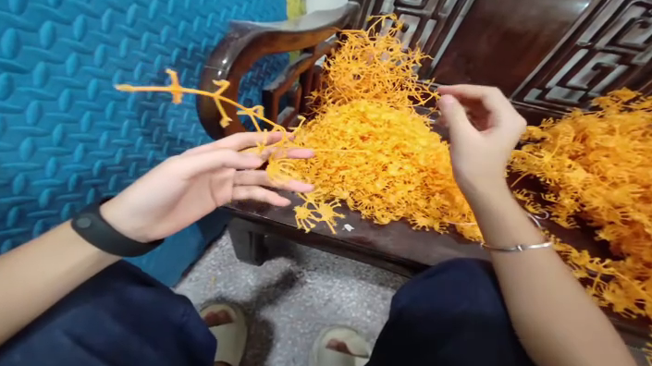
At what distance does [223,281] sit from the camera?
2.101ft

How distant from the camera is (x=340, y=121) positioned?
1.409ft

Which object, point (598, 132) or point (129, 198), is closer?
point (129, 198)

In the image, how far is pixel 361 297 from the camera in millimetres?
666

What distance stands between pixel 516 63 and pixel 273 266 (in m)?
0.755

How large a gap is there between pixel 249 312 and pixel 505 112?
25.00 inches

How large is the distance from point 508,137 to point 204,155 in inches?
9.12

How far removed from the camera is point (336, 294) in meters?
0.659

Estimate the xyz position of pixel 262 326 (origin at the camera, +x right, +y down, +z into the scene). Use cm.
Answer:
(-12.7, 37.3, 59.3)

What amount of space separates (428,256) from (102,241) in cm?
36.0

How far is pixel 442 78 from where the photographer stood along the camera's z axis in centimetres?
63.1

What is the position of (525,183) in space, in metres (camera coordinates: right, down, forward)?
(0.342, 0.001, 0.523)

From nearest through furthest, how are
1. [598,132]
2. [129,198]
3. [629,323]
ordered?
[129,198] < [629,323] < [598,132]

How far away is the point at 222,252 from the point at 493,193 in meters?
0.608

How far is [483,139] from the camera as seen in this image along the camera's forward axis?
0.242m

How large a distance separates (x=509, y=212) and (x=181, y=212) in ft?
0.844

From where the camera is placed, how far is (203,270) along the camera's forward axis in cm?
64.5

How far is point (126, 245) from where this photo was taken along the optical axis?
0.590 ft

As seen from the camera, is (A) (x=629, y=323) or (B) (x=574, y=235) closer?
(A) (x=629, y=323)

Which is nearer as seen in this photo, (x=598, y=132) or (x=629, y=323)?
(x=629, y=323)

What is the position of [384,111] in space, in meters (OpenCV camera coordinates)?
(0.091, -0.150, 0.456)

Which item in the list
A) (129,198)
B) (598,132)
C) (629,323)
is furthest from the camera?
(598,132)

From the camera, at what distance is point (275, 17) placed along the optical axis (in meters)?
0.500
